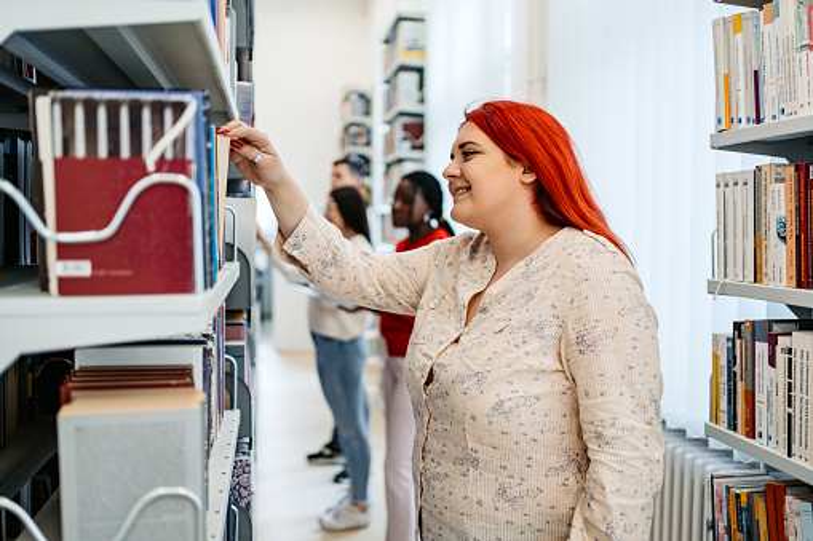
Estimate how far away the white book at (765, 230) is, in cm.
153.9
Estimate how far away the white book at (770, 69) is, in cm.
149.4
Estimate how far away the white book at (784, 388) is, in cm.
148.5
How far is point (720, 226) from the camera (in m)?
1.665
